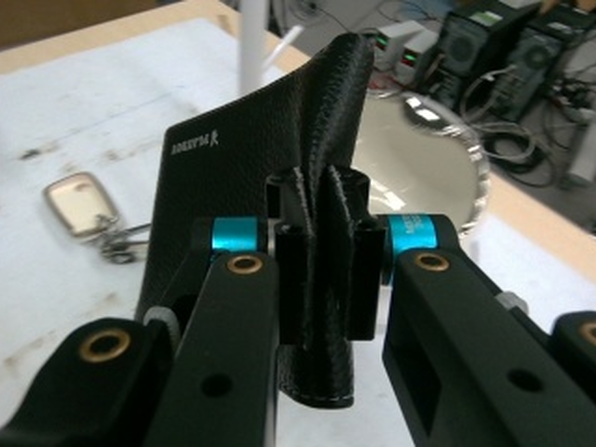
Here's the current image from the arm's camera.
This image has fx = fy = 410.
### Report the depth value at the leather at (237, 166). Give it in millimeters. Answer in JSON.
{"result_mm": 145}

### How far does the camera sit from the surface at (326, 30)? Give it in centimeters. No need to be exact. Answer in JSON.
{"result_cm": 200}

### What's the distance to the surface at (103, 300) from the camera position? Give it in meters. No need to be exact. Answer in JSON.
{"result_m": 0.28}

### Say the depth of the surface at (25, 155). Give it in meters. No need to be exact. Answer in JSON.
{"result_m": 0.35}

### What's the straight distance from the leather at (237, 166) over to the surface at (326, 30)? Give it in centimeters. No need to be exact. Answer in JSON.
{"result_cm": 208}

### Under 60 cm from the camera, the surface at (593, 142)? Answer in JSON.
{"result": false}

